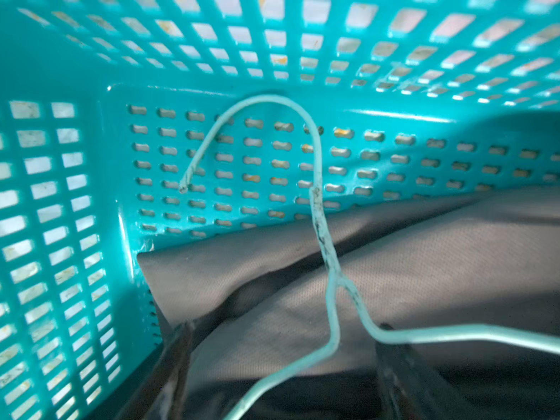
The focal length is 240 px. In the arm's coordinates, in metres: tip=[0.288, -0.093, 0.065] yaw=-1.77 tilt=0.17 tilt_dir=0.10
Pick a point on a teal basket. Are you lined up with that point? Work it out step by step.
Teal basket: pixel (453, 97)
Where the gripper would land: (281, 275)
Offset right in the image ≈ 0.076 m
Offset up in the image ≈ 0.086 m
Image right, in the arm's axes = (cos(yaw), sin(yaw)) = (cos(-1.77), sin(-1.77)) = (-0.198, -0.980)
Image up, in the arm's axes = (-sin(yaw), cos(yaw)) = (0.980, -0.198)
Move = offset right × image right + offset up × image up = 0.076 × (-0.198, -0.980) + 0.086 × (0.980, -0.198) = (0.069, -0.092) m
Target = tip + move = (0.288, -0.093) + (0.069, -0.092) = (0.357, -0.185) m
Distance to move = √(0.069² + (-0.092)²) = 0.115 m
Lined up (within 0.02 m)? 0.115 ≥ 0.02, so no
